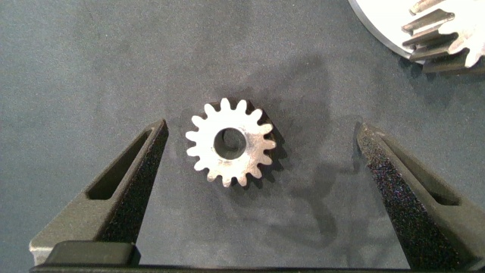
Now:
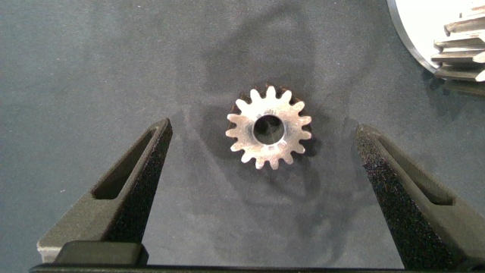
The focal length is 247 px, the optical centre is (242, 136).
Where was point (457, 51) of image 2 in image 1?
[425, 30]
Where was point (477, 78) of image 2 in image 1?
[450, 50]
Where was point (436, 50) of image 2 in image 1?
[407, 35]
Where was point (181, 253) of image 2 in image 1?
out of view
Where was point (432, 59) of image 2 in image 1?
[403, 44]
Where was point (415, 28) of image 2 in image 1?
[378, 15]
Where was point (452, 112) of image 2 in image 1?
[443, 99]
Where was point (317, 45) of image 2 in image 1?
[283, 47]
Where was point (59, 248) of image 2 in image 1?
on the gripper
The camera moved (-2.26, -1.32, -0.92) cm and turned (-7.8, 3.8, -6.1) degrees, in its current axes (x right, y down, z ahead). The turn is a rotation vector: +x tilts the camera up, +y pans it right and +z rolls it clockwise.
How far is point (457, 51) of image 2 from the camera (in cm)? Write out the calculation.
Match in image 1: (425, 30)
Lens distortion: small
With the camera's turn undone = (425, 30) rotated by (7.8, -3.8, 6.1) degrees = (423, 14)
Shift in y = 14 - 51 = -37 px
Pixels from centre = 14 - 136 = -122 px
Depth = (focal length * move down - pixels from centre * move ahead) / shift = (247 * (-1.32) - (-122) * (-0.92)) / (-37) = (-326.04 - 112.24) / (-37) = -438.28 / (-37) = 11.8 cm
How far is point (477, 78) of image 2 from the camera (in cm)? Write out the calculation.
Match in image 1: (450, 50)
Lens distortion: small
With the camera's turn undone = (450, 50) rotated by (7.8, -3.8, 6.1) degrees = (442, 38)
Shift in y = 38 - 78 = -40 px
Pixels from centre = 38 - 136 = -98 px
Depth = (focal length * move down - pixels from centre * move ahead) / shift = (247 * (-1.32) - (-98) * (-0.92)) / (-40) = (-326.04 - 90.16) / (-40) = -416.2 / (-40) = 10.4 cm
